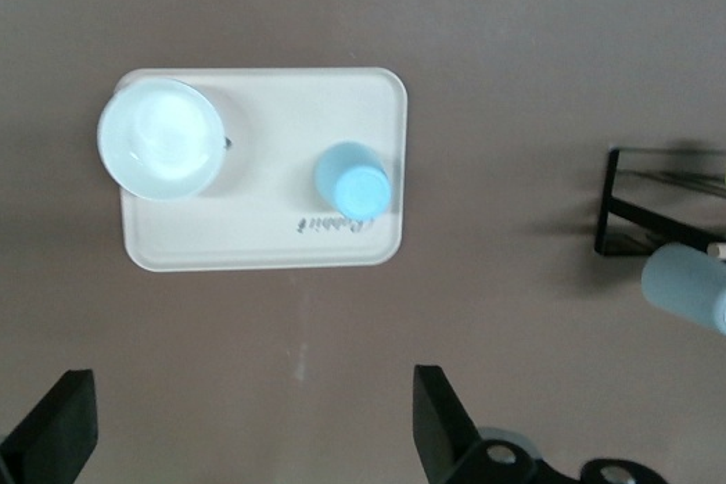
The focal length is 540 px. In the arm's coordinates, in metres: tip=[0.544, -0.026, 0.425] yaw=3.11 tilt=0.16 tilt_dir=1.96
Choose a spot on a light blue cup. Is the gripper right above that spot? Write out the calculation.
Light blue cup: pixel (352, 182)
Where the gripper would land: (254, 139)
Error right in the image ≈ 0.091 m
Error up in the image ≈ -0.029 m
Image right, in the arm's axes = (cos(yaw), sin(yaw)) = (cos(3.11), sin(3.11)) = (-1.000, 0.032)
Image up, in the arm's axes = (-sin(yaw), cos(yaw)) = (-0.032, -1.000)
Move = error right * image right + error up * image up = 0.091 * (-1.000, 0.032) + (-0.029) * (-0.032, -1.000) = (-0.090, 0.032) m
Goal = tip + move = (0.544, -0.026) + (-0.090, 0.032) = (0.454, 0.006) m
Length of the move = sqrt((-0.090)^2 + 0.032^2) = 0.096 m
Lined up (within 0.02 m)? 0.096 >= 0.02, so no
